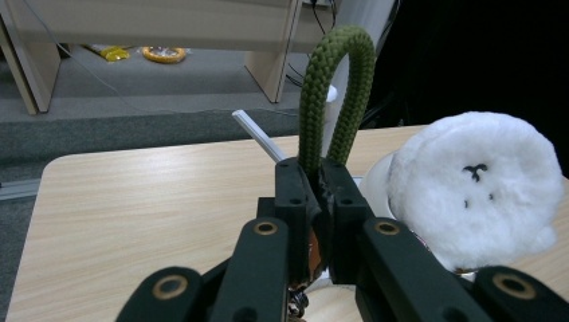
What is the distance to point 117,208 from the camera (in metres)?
0.290

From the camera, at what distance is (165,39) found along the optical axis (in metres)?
1.317

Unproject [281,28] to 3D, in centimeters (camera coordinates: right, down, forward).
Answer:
(-1.0, -65.3, 144.1)

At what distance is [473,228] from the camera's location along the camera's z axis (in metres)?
0.236

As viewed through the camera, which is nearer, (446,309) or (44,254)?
(446,309)

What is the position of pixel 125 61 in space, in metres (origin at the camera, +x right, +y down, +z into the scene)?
(-1.019, -0.641, 1.866)

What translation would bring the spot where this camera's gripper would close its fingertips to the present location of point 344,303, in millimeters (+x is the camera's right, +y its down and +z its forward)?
(45, 125, 151)

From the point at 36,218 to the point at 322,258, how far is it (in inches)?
11.74

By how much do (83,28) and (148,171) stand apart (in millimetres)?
1198

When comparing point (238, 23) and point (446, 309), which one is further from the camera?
point (238, 23)

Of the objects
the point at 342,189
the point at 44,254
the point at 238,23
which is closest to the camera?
the point at 342,189

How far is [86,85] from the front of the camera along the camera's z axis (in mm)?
1577

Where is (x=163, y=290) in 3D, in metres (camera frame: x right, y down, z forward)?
(-0.023, 0.025, 0.056)

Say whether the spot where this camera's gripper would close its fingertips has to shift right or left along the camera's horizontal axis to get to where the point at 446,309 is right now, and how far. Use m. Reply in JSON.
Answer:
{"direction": "right", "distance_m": 0.016}

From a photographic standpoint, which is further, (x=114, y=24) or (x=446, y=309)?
(x=114, y=24)

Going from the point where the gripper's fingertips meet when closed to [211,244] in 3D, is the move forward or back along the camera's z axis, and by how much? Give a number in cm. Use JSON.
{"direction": "forward", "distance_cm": 16.8}

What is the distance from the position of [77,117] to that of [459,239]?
63.77 inches

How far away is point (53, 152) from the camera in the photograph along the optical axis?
1.183 meters

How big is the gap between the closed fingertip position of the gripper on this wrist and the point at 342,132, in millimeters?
23

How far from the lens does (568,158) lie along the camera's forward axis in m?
0.882

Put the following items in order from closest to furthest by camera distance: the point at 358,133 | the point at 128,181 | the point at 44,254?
the point at 44,254 < the point at 128,181 < the point at 358,133

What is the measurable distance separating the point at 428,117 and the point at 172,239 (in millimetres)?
1382

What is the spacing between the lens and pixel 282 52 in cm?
155.4

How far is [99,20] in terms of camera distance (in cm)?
117.2

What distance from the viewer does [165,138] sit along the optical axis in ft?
4.542

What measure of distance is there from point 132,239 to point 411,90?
139.6cm

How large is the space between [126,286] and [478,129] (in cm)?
30.8
